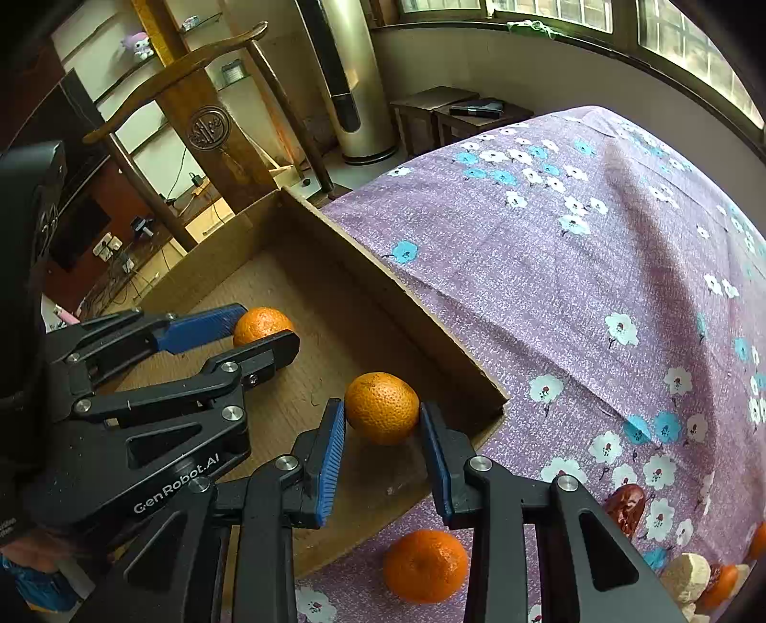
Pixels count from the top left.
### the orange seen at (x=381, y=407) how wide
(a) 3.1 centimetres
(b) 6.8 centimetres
a

